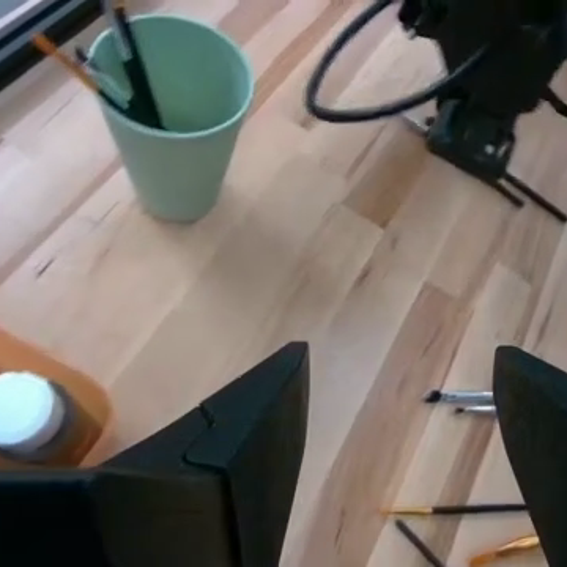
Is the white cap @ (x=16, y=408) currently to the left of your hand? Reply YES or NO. YES
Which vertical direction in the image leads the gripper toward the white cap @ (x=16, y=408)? down
